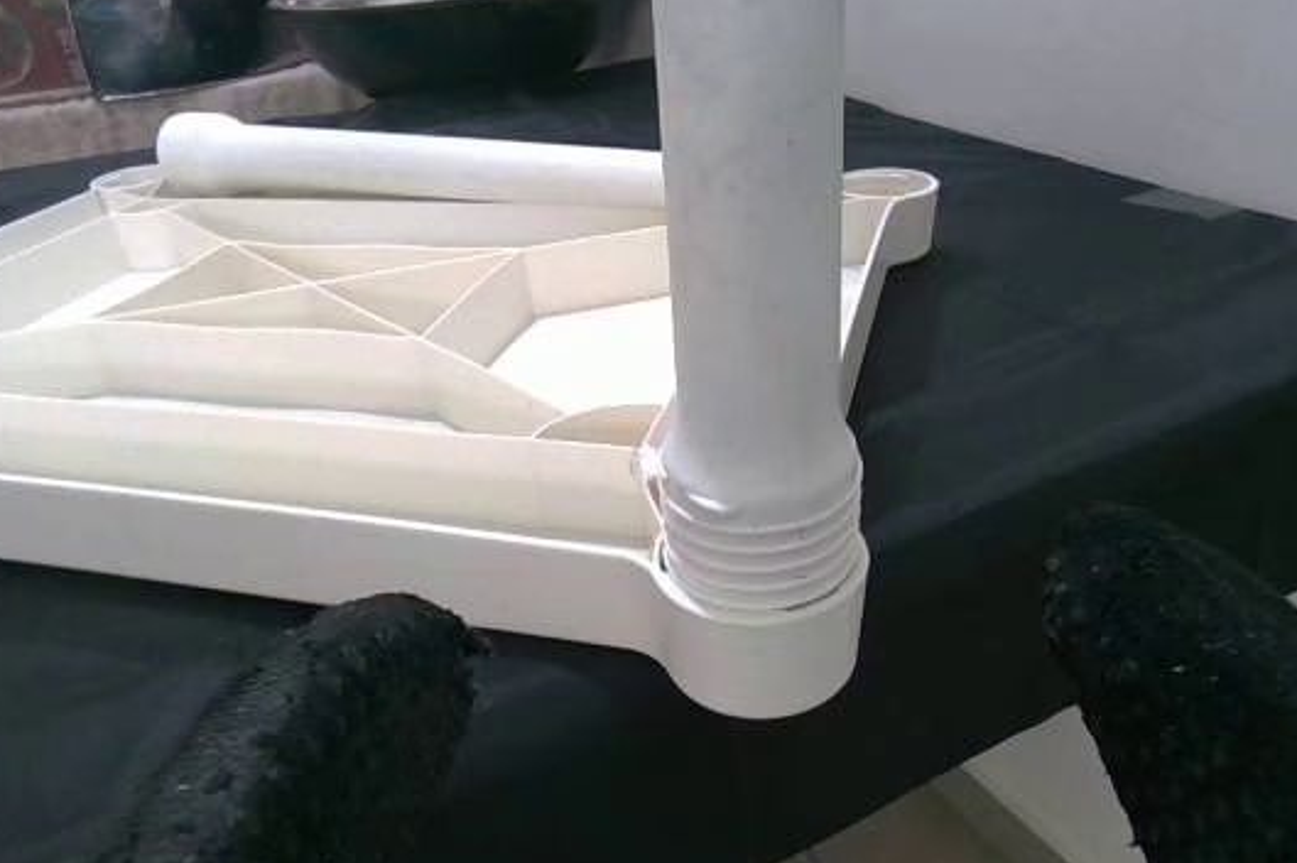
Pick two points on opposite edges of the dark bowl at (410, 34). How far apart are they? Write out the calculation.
Real size ≈ 26.8 cm
Edge pixels: (295, 34), (597, 34)
Size in the image = 597 - 295 = 302 px
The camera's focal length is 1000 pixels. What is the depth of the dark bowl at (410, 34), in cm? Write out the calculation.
Depth = focal length × real size / size in the image = 1000 × 26.8 / 302 = 88.7 cm
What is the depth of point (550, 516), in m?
0.29
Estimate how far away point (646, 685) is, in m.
0.27
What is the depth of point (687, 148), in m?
0.19
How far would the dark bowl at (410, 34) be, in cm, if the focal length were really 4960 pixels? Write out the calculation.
Depth = focal length × real size / size in the image = 4960 × 26.8 / 302 = 440.2 cm
